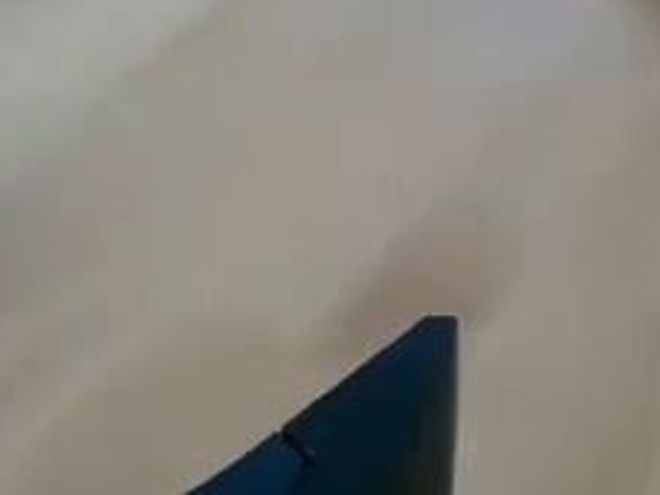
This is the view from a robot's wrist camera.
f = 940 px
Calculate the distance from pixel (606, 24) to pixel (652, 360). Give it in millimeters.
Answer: About 190 millimeters.
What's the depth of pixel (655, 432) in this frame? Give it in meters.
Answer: Its depth is about 0.377 meters.
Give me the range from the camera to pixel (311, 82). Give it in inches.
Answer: That's 17.3 inches.
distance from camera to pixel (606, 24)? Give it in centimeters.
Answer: 47.9 centimeters or so.
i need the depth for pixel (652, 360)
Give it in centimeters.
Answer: Estimated at 39.2 centimeters.
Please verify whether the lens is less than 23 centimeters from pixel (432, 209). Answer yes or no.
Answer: no
